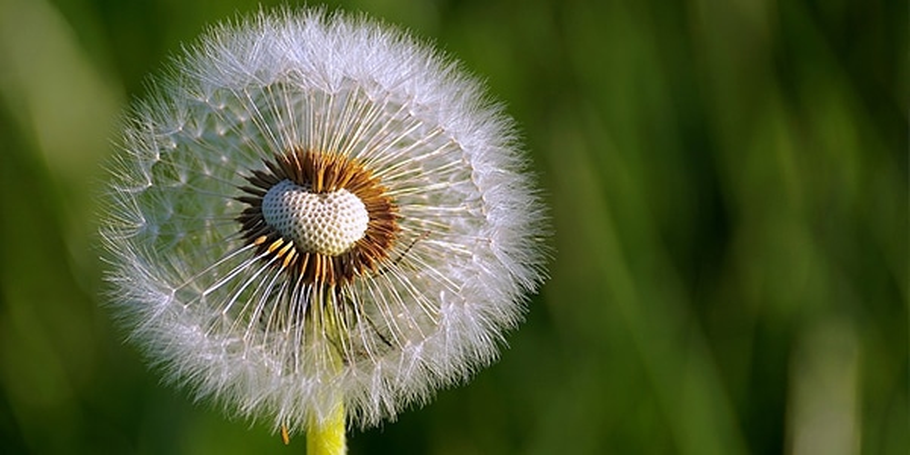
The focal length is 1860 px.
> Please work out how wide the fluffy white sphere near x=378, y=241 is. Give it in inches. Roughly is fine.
2 in
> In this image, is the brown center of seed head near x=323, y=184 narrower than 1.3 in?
yes
